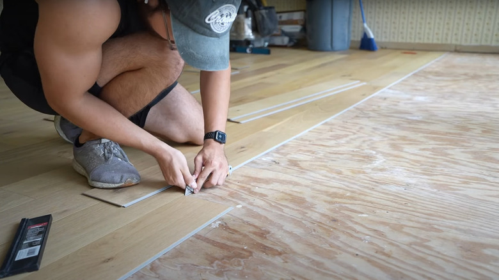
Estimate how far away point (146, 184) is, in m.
1.209
